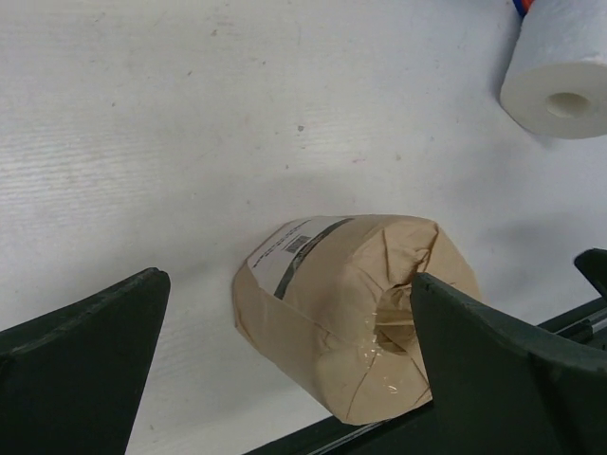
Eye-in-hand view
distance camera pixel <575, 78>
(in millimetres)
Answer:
337 mm.
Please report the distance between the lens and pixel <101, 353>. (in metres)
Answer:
0.101 m.
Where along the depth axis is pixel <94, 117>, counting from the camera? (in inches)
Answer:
9.5 in.
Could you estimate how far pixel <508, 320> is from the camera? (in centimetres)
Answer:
9.7 cm.
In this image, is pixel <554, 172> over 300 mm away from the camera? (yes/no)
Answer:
Yes.
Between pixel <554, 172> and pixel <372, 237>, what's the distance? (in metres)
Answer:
0.360 m.
